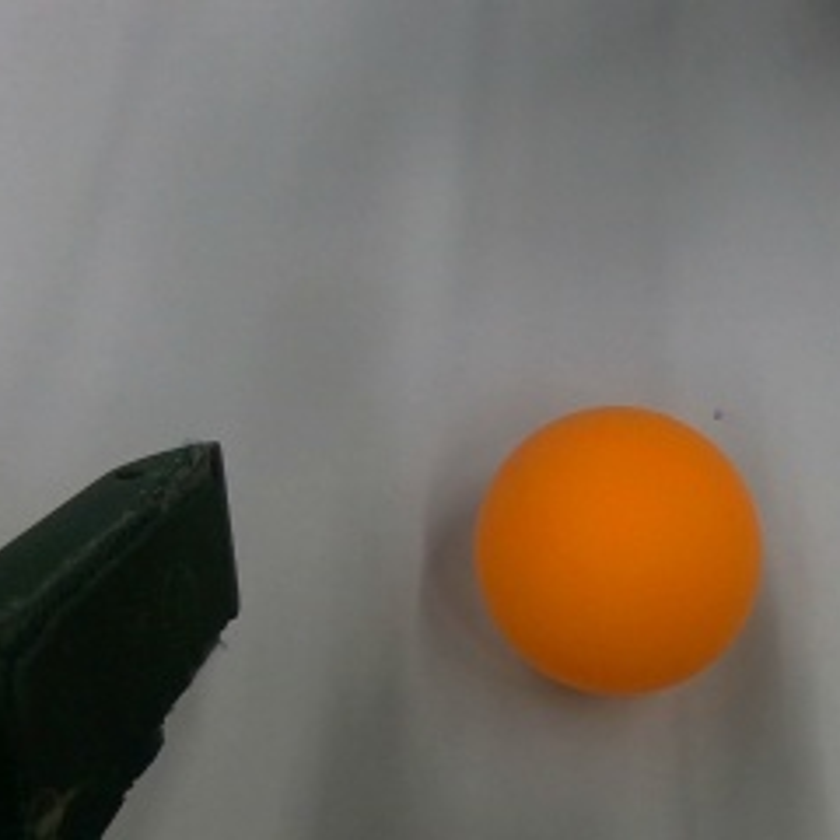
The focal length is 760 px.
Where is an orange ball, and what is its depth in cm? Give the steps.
Pixel: (621, 533)
Edge pixels: (477, 549), (761, 549)
Size in pixels = 761 - 477 = 284 px
Actual size ≈ 3.9 cm
Depth = focal length · actual size / size in pixels = 760 · 3.9 / 284 = 10.4 cm
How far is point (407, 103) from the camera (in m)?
0.162
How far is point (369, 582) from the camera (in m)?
0.128
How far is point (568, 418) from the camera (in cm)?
10.7
